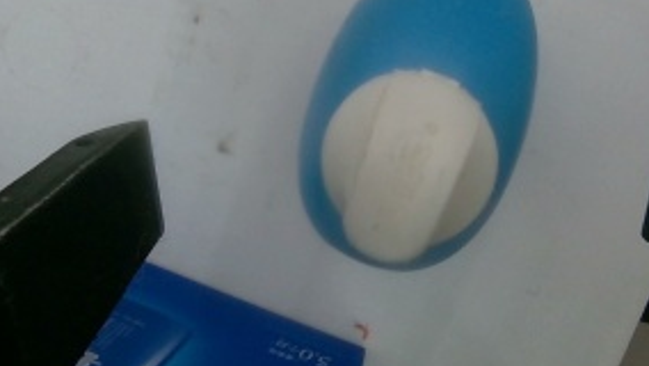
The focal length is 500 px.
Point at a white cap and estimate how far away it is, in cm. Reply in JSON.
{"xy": [410, 142], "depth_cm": 8.6}
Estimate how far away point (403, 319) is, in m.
0.293
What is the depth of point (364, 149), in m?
0.088
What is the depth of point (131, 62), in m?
0.293
